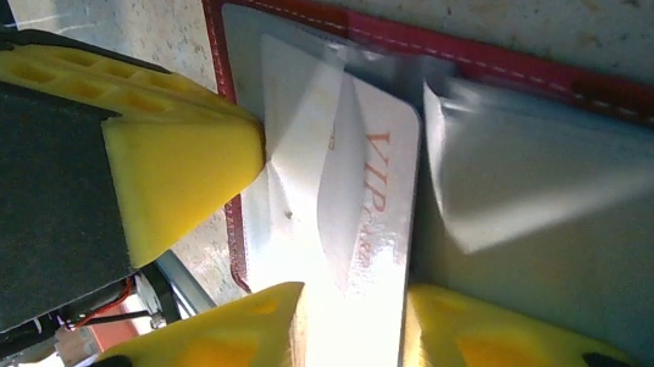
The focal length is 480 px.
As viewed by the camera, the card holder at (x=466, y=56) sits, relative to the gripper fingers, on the right.
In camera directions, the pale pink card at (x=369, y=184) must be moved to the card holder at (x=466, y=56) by 1.4 cm to the right, 2.1 cm up and 2.0 cm back.
